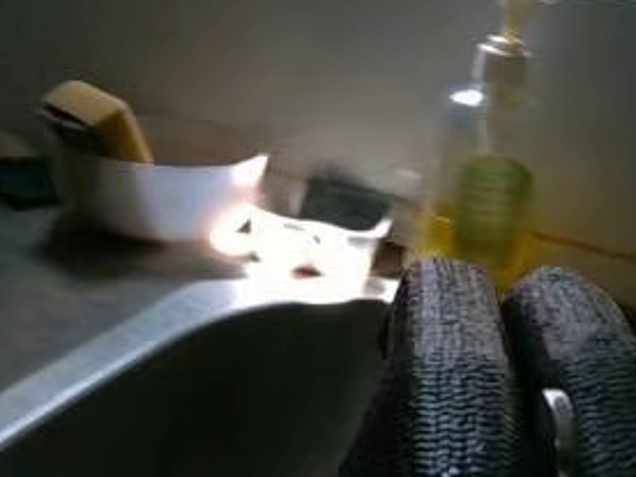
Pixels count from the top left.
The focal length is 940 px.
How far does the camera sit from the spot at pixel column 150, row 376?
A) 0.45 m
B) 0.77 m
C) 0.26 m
A
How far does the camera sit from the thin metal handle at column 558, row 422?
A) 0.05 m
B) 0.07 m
B
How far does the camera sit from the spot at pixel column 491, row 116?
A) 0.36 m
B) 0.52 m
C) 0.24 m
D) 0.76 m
B
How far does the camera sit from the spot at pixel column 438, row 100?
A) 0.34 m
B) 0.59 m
B
